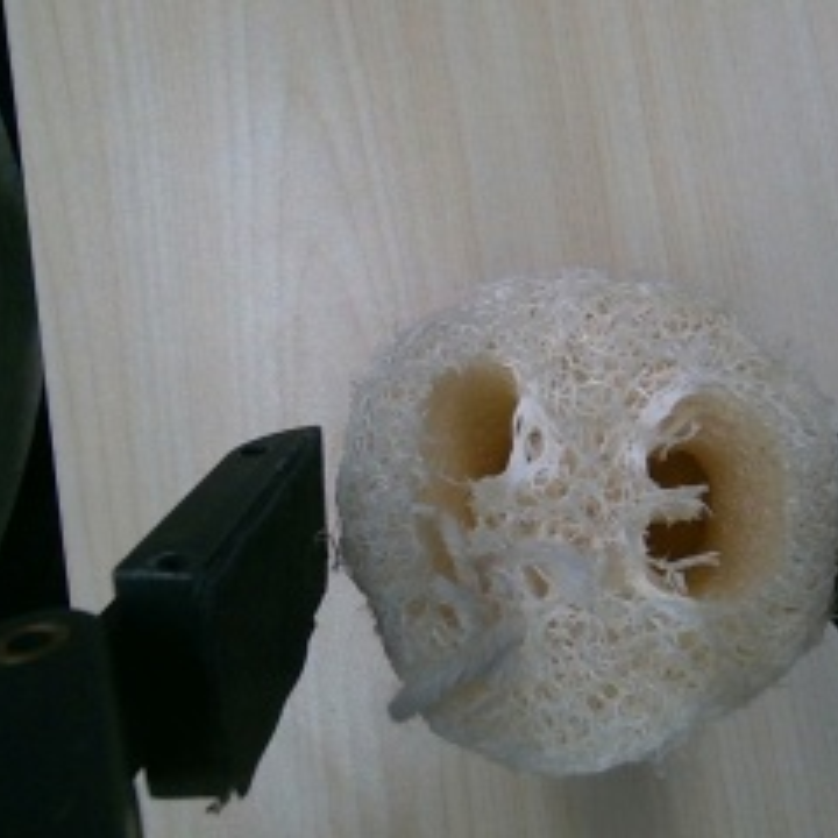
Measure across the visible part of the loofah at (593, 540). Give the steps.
Physical size ≈ 5.7 cm
Opposite edges: (593, 274), (593, 769)
Apparent size = 769 - 274 = 495 px
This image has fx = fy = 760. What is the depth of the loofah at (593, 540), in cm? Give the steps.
Distance from the camera = focal length * physical size / apparent size = 760 * 5.7 / 495 = 8.8 cm
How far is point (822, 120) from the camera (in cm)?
16.9
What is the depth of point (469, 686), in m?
0.070
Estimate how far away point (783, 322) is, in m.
0.166
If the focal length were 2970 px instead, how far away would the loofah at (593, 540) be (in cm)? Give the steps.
Distance from the camera = focal length * physical size / apparent size = 2970 * 5.7 / 495 = 34.2 cm
